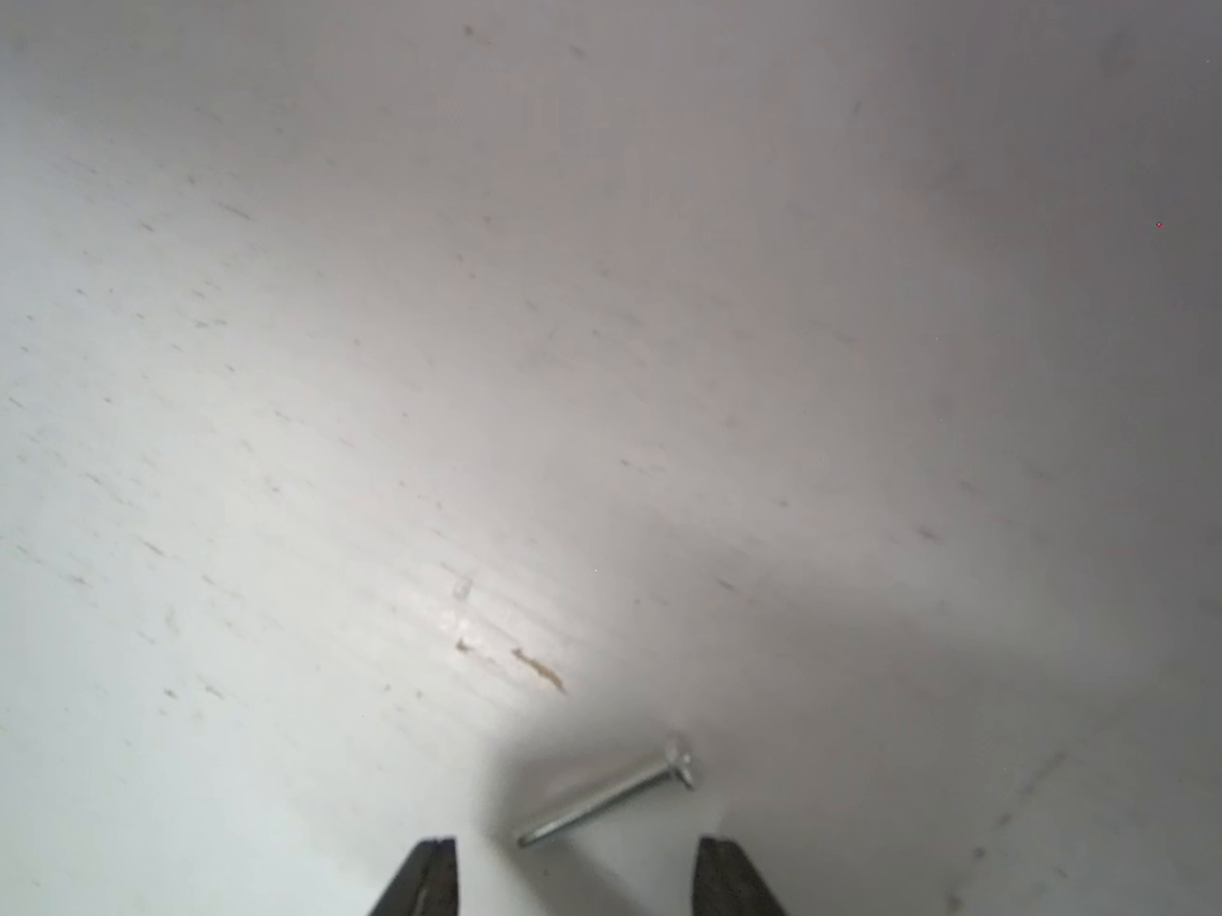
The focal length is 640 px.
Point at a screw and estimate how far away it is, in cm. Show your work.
Location: (669, 767)
Opposite edges: (538, 814), (692, 759)
Apparent size = √((692 − 538)² + (814 − 759)²) = 164 px
True size ≈ 2.7 cm
Depth = focal length × true size / apparent size = 640 × 2.7 / 164 = 10.5 cm
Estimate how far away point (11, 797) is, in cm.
13.6
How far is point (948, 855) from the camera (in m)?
0.092
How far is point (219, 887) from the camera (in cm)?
12.4
